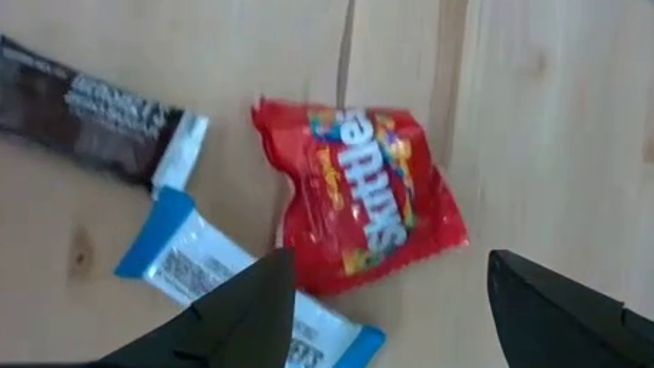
3D dist the spot at (215, 273) to the spot at (144, 9) (inches) ... 3.6
red packet (x, y) ... (361, 198)
